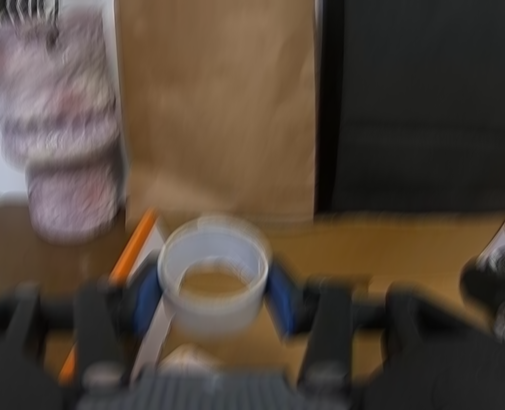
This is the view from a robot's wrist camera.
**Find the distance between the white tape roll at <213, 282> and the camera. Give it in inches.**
~13.3in.

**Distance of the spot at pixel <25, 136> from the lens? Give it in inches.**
~12.6in.

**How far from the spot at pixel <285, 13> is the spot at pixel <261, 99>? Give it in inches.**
~3.5in.

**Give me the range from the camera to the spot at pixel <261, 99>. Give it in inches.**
~14.2in.

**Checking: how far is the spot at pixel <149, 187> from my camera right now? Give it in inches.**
~16.4in.

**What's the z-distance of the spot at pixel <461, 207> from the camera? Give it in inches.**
~14.4in.

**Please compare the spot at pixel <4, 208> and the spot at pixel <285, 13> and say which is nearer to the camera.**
The spot at pixel <285, 13>.

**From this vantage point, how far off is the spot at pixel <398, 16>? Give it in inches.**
~11.2in.

